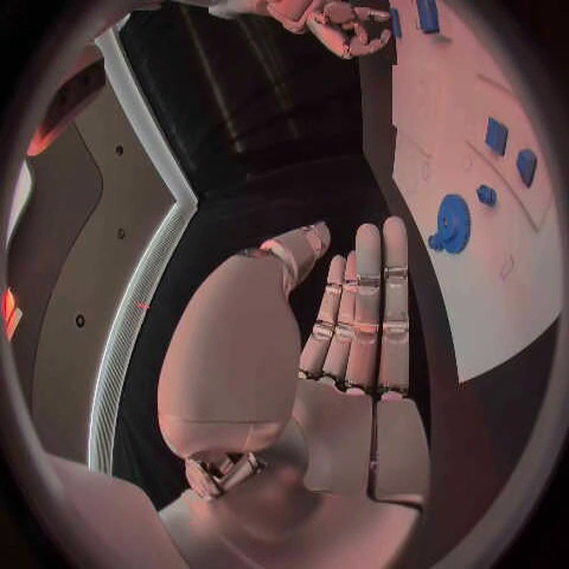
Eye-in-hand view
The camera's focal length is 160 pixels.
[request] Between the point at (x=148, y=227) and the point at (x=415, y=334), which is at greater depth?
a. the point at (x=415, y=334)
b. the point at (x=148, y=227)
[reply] b.
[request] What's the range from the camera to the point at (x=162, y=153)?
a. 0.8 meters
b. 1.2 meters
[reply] b.
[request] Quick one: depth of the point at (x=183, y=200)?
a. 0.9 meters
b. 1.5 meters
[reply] b.
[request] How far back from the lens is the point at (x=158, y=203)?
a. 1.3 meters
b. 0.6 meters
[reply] a.
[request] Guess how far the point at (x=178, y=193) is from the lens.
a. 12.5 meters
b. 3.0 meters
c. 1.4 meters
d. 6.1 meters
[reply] c.
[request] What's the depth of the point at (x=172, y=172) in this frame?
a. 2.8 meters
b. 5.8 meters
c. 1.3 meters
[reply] c.
